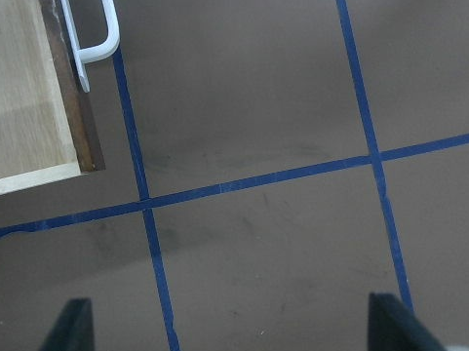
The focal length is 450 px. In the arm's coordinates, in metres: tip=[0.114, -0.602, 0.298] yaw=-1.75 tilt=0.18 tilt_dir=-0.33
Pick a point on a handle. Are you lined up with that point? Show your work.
Handle: pixel (87, 56)
Where the gripper would land: (199, 223)
Gap right in the image ≈ -0.080 m
Gap up in the image ≈ 0.131 m
Image right, in the arm's axes = (cos(yaw), sin(yaw)) = (cos(-1.75), sin(-1.75)) = (-0.178, -0.984)
Image up, in the arm's axes = (-sin(yaw), cos(yaw)) = (0.984, -0.178)
Move = gap right × image right + gap up × image up = -0.080 × (-0.178, -0.984) + 0.131 × (0.984, -0.178) = (0.143, 0.055) m
New position = tip + move = (0.114, -0.602) + (0.143, 0.055) = (0.257, -0.547) m
Distance to move = √(0.143² + 0.055²) = 0.153 m
Lined up (within 0.02 m)? 0.153 ≥ 0.02, so no
